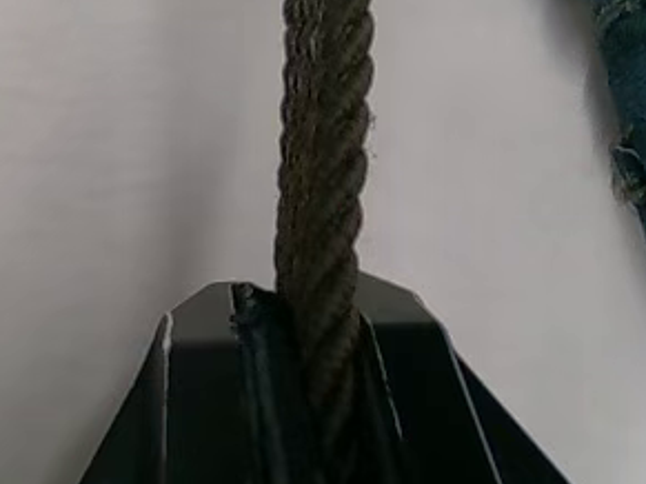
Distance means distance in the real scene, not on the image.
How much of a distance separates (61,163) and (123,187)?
0.012 metres

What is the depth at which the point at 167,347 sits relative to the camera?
0.069 metres

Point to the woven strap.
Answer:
(327, 27)

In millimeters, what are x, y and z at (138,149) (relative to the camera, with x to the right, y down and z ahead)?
(-34, -17, 157)

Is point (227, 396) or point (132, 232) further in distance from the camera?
point (132, 232)

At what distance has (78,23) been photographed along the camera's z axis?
169 millimetres

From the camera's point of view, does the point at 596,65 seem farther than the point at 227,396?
Yes

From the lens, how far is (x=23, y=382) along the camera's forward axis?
5.20 inches

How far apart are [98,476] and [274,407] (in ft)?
0.046

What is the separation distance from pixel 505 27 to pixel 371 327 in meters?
0.139

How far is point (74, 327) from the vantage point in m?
0.138

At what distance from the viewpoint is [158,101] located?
162mm

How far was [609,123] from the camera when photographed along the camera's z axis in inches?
7.40

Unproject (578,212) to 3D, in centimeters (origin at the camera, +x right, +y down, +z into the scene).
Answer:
(4.8, -0.6, 17.3)

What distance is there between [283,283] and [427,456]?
2.0 cm

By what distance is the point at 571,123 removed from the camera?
18.5 cm

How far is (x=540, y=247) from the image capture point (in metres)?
0.166
